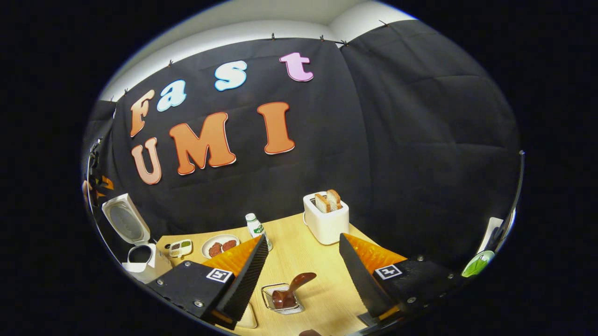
The distance between the lens and point (x=341, y=145) is 85.4 cm.
Point (x=207, y=116) lies at roughly 61.7 cm from the camera.
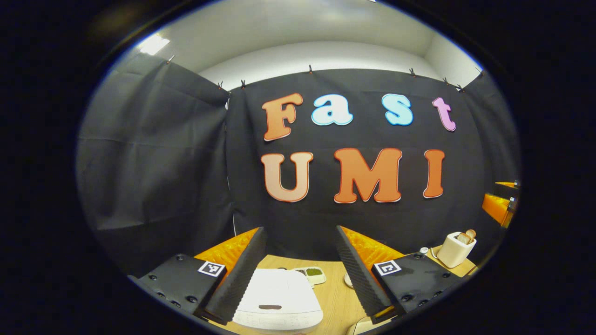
The distance between the lens and the divided dish seen at (x=311, y=273) is 55.2 cm.
Point (x=260, y=279) lies at roughly 36.7 cm from the camera.
